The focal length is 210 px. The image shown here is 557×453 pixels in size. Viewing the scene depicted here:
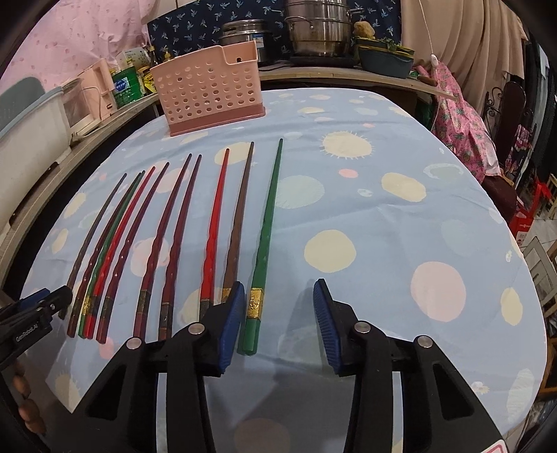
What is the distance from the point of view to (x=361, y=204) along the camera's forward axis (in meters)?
0.170

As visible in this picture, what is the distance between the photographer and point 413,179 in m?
0.187

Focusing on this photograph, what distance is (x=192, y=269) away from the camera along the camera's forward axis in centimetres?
14.7

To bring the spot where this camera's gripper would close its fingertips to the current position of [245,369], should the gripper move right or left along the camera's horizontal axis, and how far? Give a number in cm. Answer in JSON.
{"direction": "left", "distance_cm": 2.0}

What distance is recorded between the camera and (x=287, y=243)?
15.3 cm

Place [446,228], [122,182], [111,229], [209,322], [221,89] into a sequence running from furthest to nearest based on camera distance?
1. [221,89]
2. [122,182]
3. [111,229]
4. [446,228]
5. [209,322]

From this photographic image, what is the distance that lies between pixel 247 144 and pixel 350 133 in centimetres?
13.6

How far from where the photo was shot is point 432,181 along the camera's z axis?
0.599 feet

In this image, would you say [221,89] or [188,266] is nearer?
[188,266]

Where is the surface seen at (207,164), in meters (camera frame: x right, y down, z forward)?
(-0.088, -0.084, 0.241)

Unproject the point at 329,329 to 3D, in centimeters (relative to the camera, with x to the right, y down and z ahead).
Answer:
(2.1, 3.9, 8.2)

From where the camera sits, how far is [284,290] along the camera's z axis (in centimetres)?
13.0

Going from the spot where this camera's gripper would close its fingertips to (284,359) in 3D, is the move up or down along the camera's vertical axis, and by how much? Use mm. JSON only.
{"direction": "down", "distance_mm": 31}

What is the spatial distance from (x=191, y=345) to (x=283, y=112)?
372mm

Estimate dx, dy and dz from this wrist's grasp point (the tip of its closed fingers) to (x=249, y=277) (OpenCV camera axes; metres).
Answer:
(-0.021, -0.008, 0.009)

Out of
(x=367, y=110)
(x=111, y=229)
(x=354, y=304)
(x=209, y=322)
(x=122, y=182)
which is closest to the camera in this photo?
(x=209, y=322)

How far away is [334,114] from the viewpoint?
31.1 cm

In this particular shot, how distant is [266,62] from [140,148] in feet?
2.527

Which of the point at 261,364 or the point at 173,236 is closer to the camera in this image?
the point at 261,364

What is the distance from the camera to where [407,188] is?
0.177m

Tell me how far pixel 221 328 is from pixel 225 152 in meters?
0.229

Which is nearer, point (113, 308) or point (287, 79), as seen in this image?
point (113, 308)

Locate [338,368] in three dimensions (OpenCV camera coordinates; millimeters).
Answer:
(20, 47, 64)

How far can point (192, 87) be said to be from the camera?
0.909 feet

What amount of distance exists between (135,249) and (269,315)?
138 millimetres

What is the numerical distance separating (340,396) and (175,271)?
136 millimetres

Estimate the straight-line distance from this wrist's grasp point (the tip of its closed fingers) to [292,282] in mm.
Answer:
10
